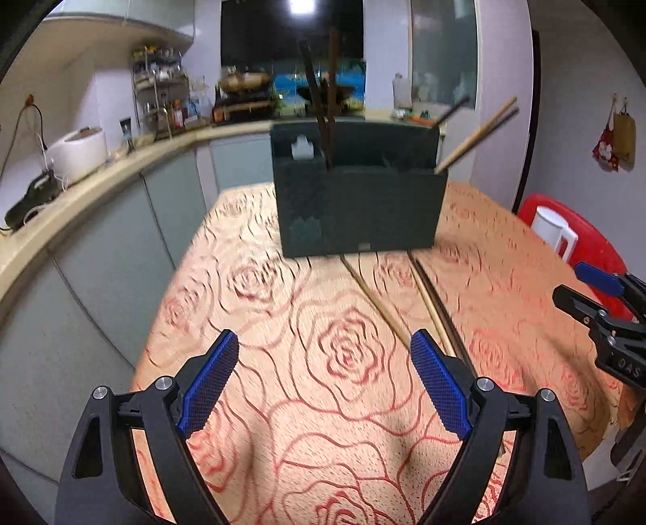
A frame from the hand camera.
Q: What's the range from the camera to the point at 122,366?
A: 48.0 centimeters
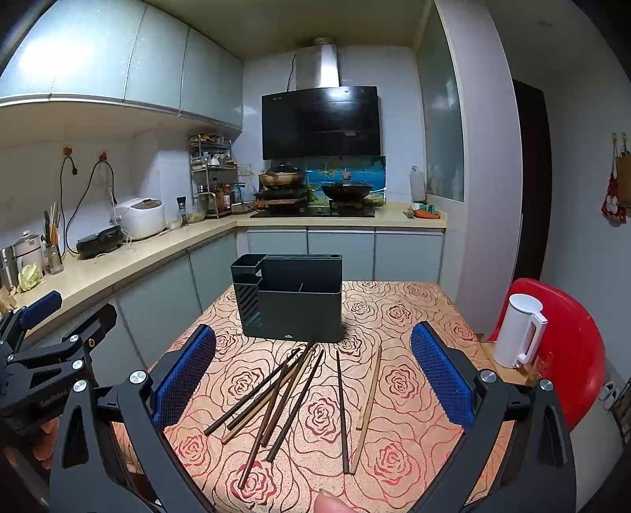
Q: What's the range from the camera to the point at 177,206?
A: 134.7 centimeters
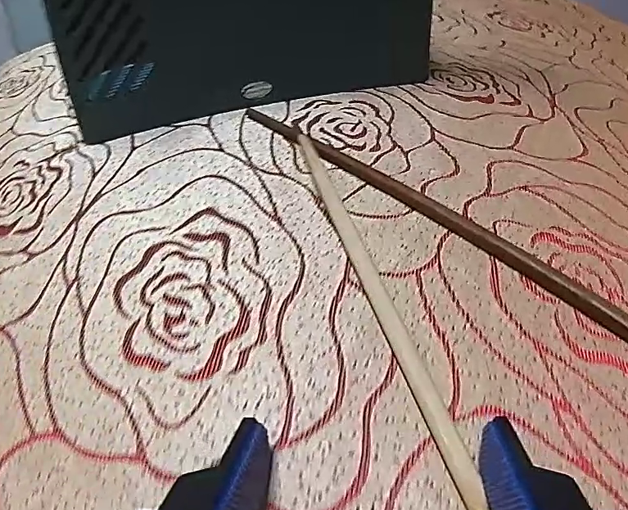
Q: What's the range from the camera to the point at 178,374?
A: 14.6 centimeters
